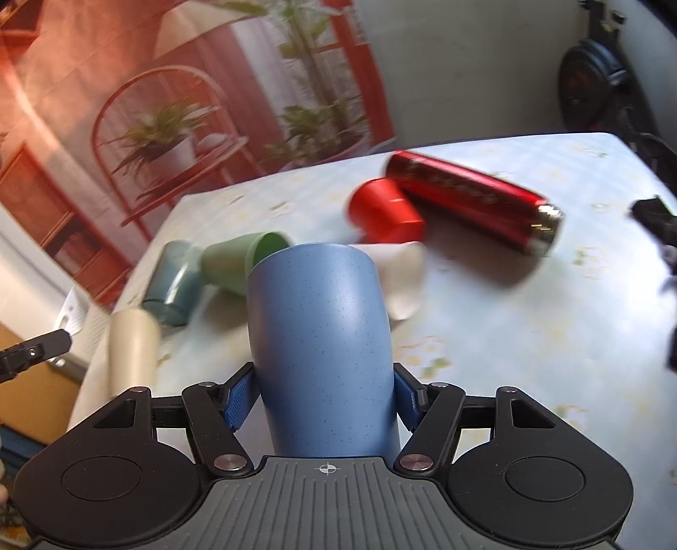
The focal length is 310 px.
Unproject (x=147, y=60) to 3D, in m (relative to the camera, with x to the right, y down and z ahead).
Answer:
(-0.463, -0.614, 0.550)

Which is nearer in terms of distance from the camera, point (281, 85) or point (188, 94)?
point (188, 94)

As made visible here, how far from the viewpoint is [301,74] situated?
0.772m

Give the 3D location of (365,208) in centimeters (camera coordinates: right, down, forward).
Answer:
(4.0, -8.7, 30.5)

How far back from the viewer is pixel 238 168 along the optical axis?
89.3cm

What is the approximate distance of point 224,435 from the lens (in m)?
0.067

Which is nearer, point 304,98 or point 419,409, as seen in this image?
point 419,409

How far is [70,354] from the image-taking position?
792mm

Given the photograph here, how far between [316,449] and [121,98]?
36.35 inches

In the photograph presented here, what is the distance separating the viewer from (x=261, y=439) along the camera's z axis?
251 millimetres

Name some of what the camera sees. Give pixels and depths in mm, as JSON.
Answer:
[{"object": "speckled blue cup", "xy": [322, 339], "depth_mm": 108}, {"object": "red flask", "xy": [474, 197], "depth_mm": 264}]

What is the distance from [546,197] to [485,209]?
0.128m

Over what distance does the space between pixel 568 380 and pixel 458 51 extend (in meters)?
1.307

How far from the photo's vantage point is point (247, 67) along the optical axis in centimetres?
69.6

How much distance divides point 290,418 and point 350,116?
103.4 cm

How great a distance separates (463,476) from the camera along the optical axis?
51 millimetres

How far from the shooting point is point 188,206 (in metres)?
0.588

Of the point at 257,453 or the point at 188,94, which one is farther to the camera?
the point at 188,94
